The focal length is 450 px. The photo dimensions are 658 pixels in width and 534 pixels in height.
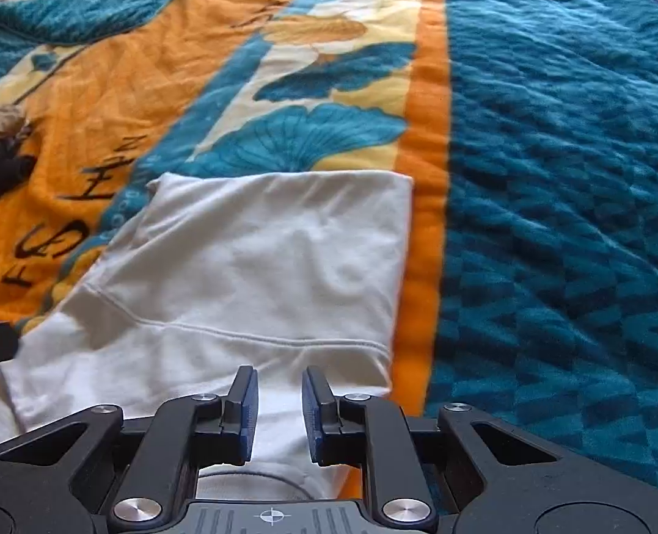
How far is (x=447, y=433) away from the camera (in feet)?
0.270

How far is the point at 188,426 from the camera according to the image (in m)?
0.080

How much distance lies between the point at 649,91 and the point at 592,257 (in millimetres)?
278

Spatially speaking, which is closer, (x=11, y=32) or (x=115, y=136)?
(x=115, y=136)

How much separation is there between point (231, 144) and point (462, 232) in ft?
0.827

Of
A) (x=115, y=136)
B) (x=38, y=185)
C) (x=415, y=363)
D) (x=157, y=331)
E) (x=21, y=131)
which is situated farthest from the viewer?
(x=21, y=131)

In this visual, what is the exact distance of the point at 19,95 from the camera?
2.877ft

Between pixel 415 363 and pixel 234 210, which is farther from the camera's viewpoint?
pixel 234 210

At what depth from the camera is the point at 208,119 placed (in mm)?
482

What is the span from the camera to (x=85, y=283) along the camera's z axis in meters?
0.290

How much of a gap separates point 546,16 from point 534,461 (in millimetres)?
702

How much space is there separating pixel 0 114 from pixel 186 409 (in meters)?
0.752

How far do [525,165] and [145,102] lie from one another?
504 millimetres

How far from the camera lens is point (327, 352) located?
0.236 meters

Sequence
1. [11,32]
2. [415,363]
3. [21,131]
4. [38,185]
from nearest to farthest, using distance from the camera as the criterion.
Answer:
1. [415,363]
2. [38,185]
3. [21,131]
4. [11,32]

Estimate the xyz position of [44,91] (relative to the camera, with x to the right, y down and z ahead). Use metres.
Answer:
(-0.622, -0.399, 0.817)

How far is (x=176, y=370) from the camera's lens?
241mm

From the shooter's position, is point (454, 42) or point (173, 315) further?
point (454, 42)

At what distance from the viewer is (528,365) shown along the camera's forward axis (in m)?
0.213

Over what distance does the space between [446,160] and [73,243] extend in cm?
33.7

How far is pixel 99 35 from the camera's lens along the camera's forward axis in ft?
3.514

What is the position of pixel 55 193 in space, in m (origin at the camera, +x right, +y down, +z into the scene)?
(-0.302, -0.084, 0.439)

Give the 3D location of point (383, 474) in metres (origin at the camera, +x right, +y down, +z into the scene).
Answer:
(0.009, 0.033, 0.068)
